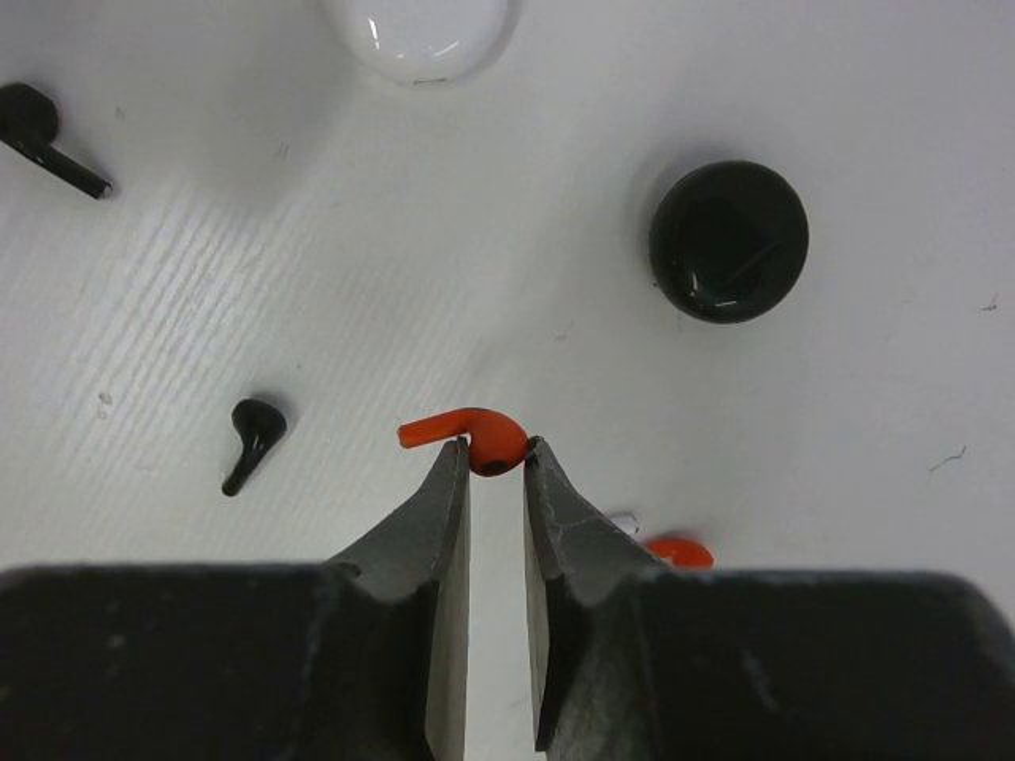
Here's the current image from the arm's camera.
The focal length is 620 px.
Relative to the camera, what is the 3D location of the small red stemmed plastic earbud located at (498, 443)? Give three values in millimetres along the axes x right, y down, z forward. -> -2, 14, 142
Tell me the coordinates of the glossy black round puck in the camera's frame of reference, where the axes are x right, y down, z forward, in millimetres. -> 65, -42, 181
